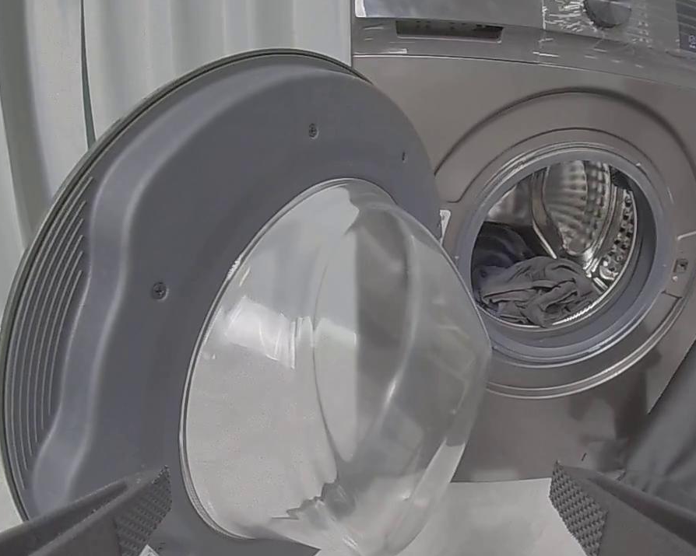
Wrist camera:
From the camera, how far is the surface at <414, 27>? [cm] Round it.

40 cm

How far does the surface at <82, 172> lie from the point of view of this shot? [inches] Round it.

6 in

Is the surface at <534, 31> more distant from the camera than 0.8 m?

no

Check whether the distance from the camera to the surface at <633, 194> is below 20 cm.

no

